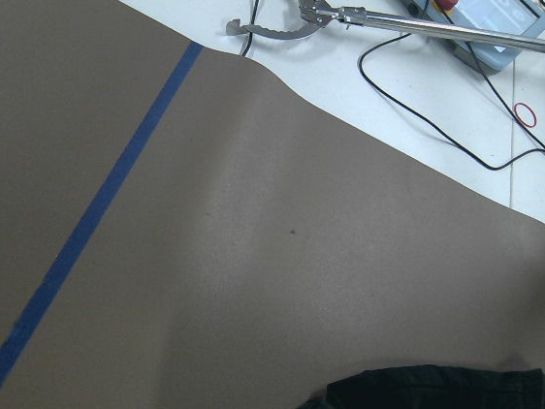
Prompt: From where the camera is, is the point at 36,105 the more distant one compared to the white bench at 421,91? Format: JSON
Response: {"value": false}

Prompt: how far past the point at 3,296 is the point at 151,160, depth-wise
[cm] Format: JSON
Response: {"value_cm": 6.4}

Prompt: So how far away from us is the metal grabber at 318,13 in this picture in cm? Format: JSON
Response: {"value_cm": 54.6}

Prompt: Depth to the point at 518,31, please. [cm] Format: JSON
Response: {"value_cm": 69.9}

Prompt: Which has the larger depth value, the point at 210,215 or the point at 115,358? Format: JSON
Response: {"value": "point at 210,215"}

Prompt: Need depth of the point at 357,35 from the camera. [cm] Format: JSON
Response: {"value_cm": 60.2}

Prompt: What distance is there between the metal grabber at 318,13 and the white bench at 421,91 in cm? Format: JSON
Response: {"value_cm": 17.2}

